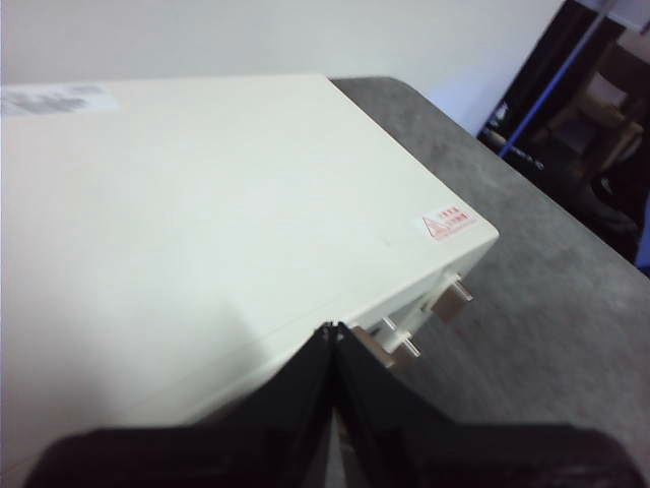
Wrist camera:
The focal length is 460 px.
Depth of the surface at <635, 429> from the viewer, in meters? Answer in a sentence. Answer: The z-distance from the camera to the surface at <635, 429> is 0.535 meters.
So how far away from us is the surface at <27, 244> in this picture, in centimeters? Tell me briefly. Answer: The surface at <27, 244> sits 19.0 centimeters from the camera.
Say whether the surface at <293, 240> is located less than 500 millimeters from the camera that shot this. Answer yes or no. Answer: Yes
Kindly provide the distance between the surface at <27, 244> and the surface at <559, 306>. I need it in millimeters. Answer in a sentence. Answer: The segment joining the surface at <27, 244> and the surface at <559, 306> has a length of 645 millimeters.
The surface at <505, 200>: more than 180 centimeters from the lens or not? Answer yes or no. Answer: No
